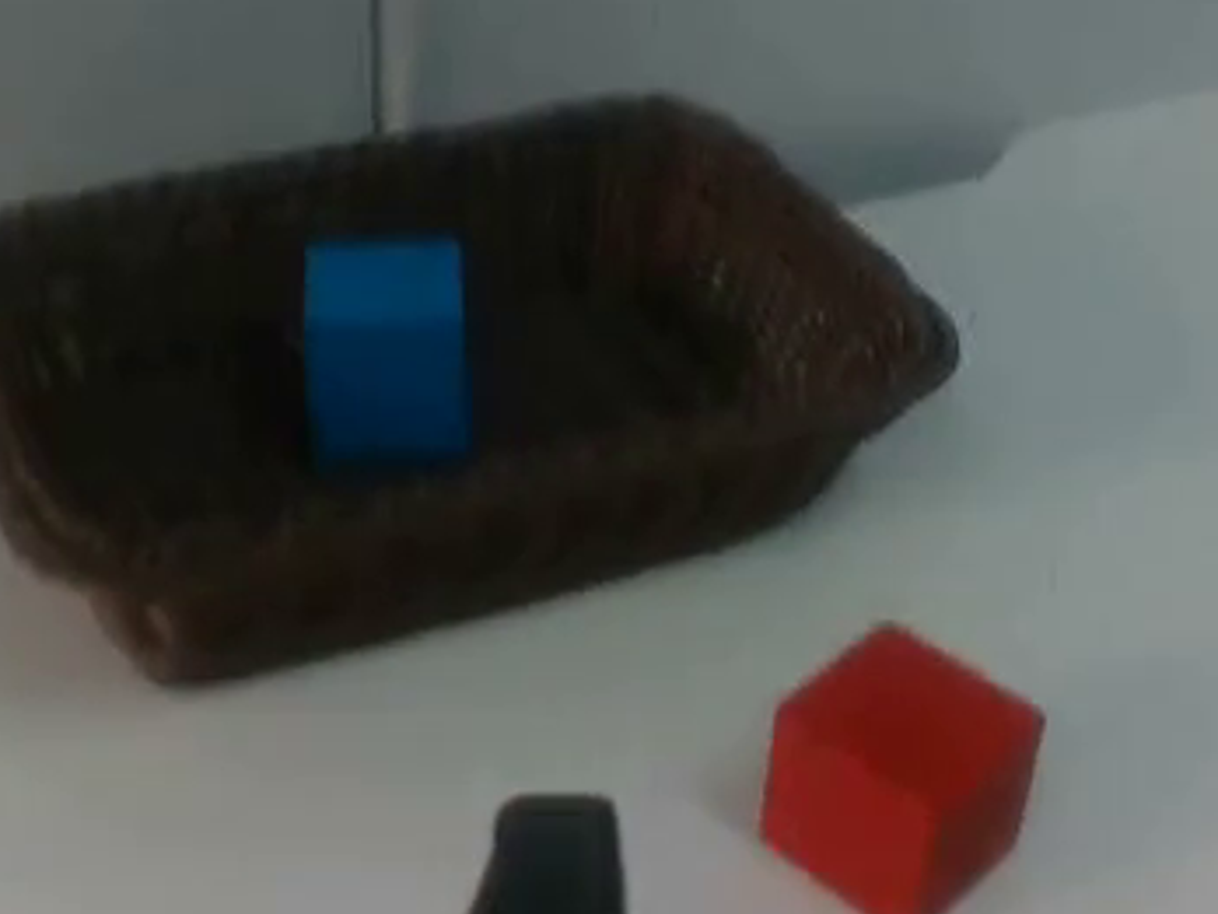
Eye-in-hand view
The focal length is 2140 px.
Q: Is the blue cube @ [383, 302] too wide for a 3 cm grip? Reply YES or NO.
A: YES.
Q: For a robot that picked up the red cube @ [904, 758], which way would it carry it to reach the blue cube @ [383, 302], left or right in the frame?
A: left
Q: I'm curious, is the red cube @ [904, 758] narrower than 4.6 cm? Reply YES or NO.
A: NO.
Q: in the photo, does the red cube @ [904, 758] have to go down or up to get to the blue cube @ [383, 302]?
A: up
